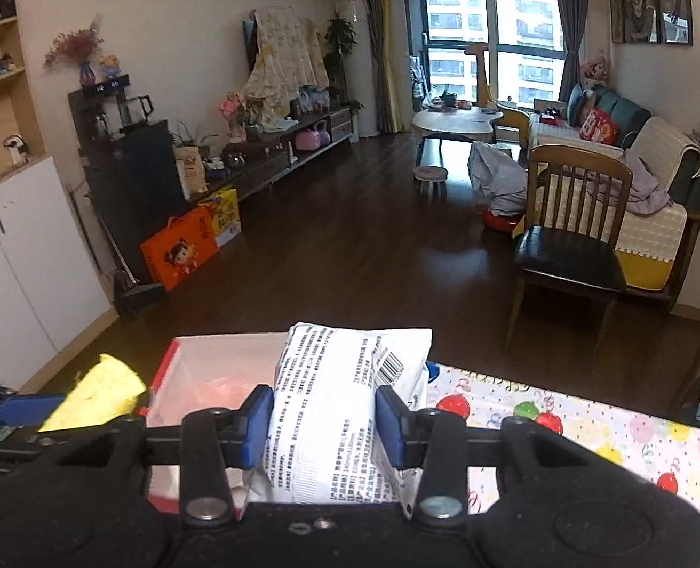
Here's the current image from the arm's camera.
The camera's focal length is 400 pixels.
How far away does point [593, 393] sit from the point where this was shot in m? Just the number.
1.26
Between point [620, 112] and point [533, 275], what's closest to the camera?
point [533, 275]
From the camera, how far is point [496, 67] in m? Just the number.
3.87
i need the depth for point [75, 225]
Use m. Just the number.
1.54
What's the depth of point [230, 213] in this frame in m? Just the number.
2.43
